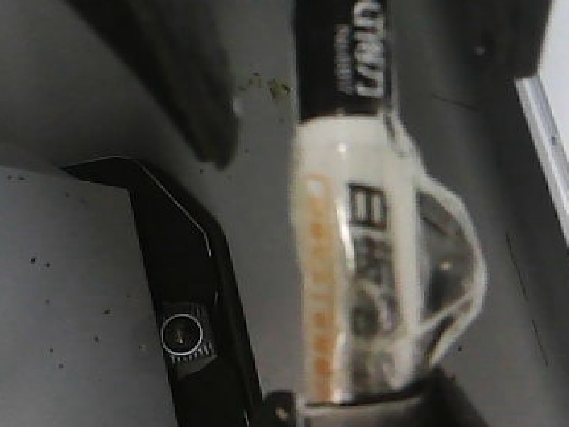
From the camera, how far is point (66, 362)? about 26.8in
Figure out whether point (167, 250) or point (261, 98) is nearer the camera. point (167, 250)
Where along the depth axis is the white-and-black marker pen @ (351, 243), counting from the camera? about 4.2in
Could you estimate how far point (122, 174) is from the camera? about 38.5in
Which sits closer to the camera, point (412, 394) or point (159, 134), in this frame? point (412, 394)
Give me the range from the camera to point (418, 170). about 4.5in
